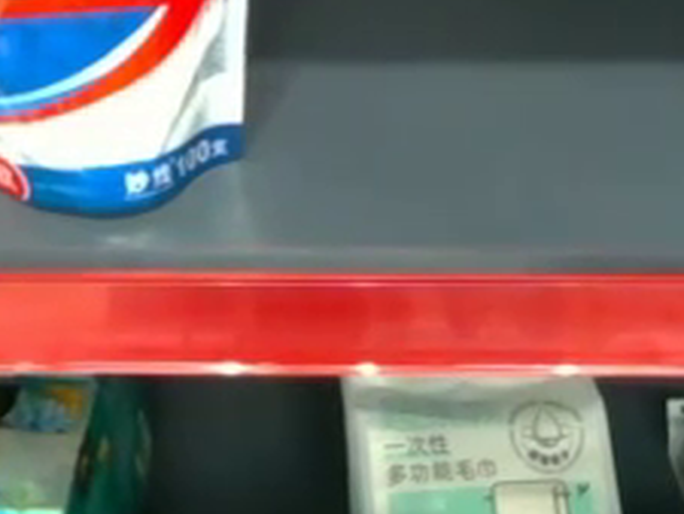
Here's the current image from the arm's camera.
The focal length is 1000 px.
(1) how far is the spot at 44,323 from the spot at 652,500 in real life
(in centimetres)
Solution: That's roughly 57.3 cm.
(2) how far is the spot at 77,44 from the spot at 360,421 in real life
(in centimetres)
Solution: That's roughly 41.3 cm.
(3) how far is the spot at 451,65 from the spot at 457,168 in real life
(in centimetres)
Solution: That's roughly 8.2 cm.
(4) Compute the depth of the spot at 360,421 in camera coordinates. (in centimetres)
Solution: The depth is 70.6 cm.
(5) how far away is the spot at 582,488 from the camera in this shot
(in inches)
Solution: Estimated at 27.2 in.
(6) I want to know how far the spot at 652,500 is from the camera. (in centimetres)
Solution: I'd estimate 79.3 cm.
